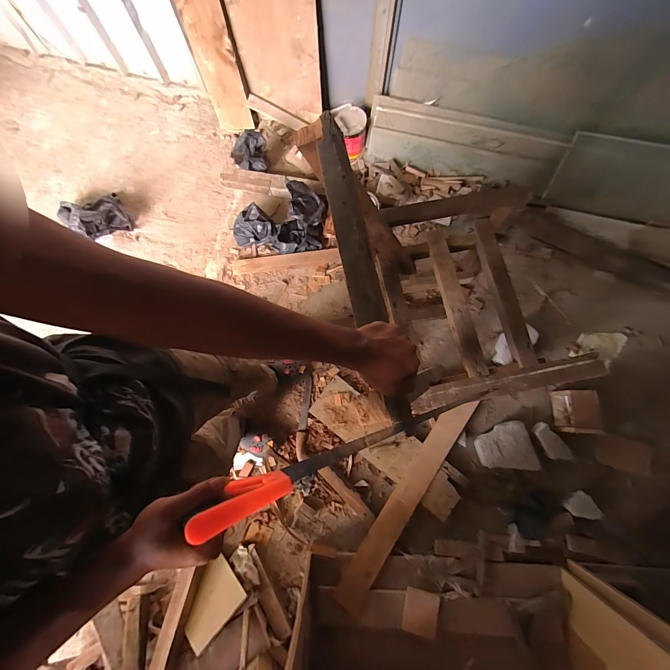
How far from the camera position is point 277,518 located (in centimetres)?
121.3

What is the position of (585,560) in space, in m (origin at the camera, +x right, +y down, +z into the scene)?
(0.903, 0.811, 1.125)

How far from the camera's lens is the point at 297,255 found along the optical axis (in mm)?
1419

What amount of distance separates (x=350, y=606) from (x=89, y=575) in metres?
1.120

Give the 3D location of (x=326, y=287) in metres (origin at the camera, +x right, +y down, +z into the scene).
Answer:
(-0.039, -0.219, 1.431)

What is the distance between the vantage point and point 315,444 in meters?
1.257

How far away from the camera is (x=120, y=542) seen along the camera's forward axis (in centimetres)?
31.6

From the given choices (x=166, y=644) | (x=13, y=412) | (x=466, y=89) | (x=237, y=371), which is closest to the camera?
(x=13, y=412)

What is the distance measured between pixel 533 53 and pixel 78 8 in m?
2.066

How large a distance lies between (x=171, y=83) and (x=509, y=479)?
2.587 m

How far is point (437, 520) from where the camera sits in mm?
1209

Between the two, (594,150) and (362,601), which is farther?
(594,150)

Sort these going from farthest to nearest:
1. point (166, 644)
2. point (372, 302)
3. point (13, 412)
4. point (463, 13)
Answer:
point (463, 13)
point (166, 644)
point (372, 302)
point (13, 412)

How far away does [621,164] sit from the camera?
1352 millimetres

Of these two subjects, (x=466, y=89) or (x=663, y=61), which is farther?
(x=466, y=89)

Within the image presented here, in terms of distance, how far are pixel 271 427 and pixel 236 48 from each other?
164.9 centimetres

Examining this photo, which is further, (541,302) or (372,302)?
(541,302)

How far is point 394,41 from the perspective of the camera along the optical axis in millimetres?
1262

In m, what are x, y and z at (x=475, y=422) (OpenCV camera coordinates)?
(0.579, 0.360, 1.289)

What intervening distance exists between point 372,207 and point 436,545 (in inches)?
47.14

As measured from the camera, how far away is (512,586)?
1103 millimetres

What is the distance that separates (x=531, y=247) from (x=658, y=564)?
50.77 inches

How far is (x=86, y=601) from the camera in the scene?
0.292m
